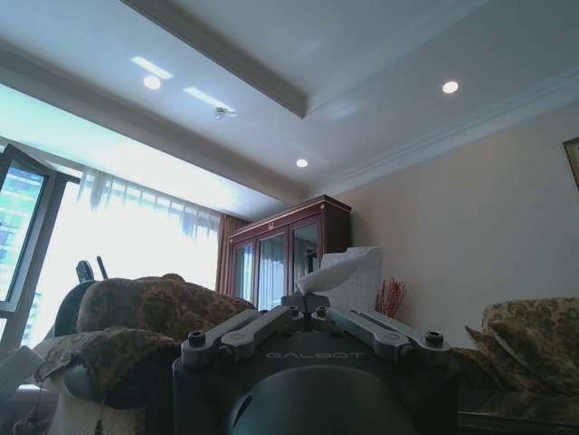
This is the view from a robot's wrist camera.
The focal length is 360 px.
> Report the depth value at point (63,407). In metres, please. Tell me briefly.
The distance from the camera to point (63,407) is 1.17 metres.
> Report the depth value at point (36,289). In metres, please. Tell me briefly.
The distance from the camera to point (36,289) is 2.95 metres.
> Report the depth value at point (169,149). In metres, please. Tell me briefly.
The distance from the camera to point (169,149) is 2.97 metres.
> Report the depth value at point (261,169). In metres, please. Tell me briefly.
The distance from the camera to point (261,169) is 3.58 metres.
> Report the depth value at point (42,149). In metres, please. Tell me briefly.
The distance from the camera to point (42,149) is 2.98 metres.
> Report the depth value at point (18,326). In metres, please. Tell me briefly.
The distance from the camera to point (18,326) is 2.80 metres.
> Point (88,91): more than 1 metre from the lens or not?
Yes.
> Distance of point (261,169) relative to point (42,149) in metres? Tell me briefly.
A straight line from point (42,149) to point (261,169) would be 1.92 metres long.
